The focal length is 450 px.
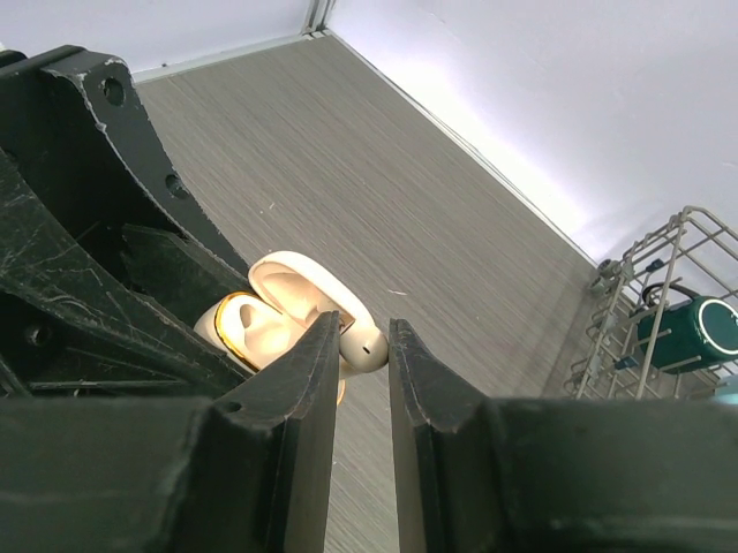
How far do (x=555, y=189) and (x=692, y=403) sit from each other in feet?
2.525

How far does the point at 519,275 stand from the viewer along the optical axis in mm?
644

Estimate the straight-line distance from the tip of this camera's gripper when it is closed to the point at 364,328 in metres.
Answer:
0.001

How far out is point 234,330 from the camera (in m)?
0.143

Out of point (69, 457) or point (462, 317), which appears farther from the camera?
point (462, 317)

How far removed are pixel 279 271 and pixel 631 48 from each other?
2.068 ft

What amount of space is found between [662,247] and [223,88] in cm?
65.3

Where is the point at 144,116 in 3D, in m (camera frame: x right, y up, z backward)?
(-0.071, 0.050, -0.140)

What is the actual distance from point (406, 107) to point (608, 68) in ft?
1.001

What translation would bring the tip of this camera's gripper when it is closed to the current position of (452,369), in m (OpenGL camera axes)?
(0.097, -0.089, -0.370)

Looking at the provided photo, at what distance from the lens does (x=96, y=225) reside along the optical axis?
5.79 inches

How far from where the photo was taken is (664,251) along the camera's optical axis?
2.166 ft

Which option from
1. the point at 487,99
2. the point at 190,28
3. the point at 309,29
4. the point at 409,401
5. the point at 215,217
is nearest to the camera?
the point at 409,401

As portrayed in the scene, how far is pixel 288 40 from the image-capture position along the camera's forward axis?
0.757 m

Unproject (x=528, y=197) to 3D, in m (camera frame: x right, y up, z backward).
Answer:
(0.266, 0.132, -0.759)

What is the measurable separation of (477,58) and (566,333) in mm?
441

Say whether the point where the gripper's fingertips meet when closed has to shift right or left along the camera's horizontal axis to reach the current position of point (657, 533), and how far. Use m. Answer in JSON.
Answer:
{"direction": "right", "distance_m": 0.021}

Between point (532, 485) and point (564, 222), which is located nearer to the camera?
point (532, 485)

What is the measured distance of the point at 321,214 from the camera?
1.862 feet

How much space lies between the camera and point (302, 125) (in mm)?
643

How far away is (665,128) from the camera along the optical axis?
1.947 feet

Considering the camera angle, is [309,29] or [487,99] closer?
[487,99]

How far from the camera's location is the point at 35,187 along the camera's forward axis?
0.127 meters

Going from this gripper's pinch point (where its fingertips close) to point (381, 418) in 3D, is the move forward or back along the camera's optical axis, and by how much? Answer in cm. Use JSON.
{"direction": "forward", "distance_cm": 30.5}

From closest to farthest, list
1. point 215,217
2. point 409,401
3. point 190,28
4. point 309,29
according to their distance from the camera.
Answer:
point 409,401
point 215,217
point 190,28
point 309,29

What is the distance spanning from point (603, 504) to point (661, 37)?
692mm

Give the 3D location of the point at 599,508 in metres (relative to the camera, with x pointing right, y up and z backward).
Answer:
(0.015, -0.015, -0.029)
